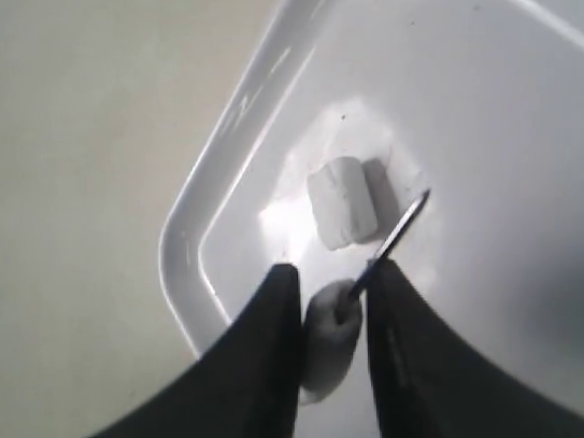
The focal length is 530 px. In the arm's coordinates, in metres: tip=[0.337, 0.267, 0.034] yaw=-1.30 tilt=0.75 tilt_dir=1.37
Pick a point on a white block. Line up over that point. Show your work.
White block: at (338, 189)
Spot straight below the gripper: (443, 264)
Offset right in the picture ≈ -0.031 m
Offset up in the picture ≈ 0.022 m
Picture right, in the arm's axes = (cos(yaw), sin(yaw)) = (cos(-1.30), sin(-1.30)) = (0.267, -0.964)
Picture up, in the arm's axes = (-sin(yaw), cos(yaw)) = (0.964, 0.267)
Move = offset right × picture right + offset up × picture up = -0.031 × (0.267, -0.964) + 0.022 × (0.964, 0.267) = (0.013, 0.036) m
New position = tip + move = (0.337, 0.267) + (0.013, 0.036) = (0.350, 0.303) m
Length of the move = √(0.013² + 0.036²) = 0.038 m
Lined up before moving (within 0.02 m)? 0.038 ≥ 0.02, so no
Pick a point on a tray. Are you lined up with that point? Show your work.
Tray: at (486, 60)
Spot straight below the gripper: (443, 264)
Offset right in the picture ≈ 0.010 m
Offset up in the picture ≈ 0.062 m
Picture right, in the arm's axes = (cos(yaw), sin(yaw)) = (cos(-1.30), sin(-1.30)) = (0.267, -0.964)
Picture up, in the arm's axes = (-sin(yaw), cos(yaw)) = (0.964, 0.267)
Move = offset right × picture right + offset up × picture up = 0.010 × (0.267, -0.964) + 0.062 × (0.964, 0.267) = (0.062, 0.007) m
New position = tip + move = (0.337, 0.267) + (0.062, 0.007) = (0.399, 0.274) m
Length of the move = √(0.062² + 0.007²) = 0.062 m
Lined up (within 0.02 m)? 0.062 ≥ 0.02, so no
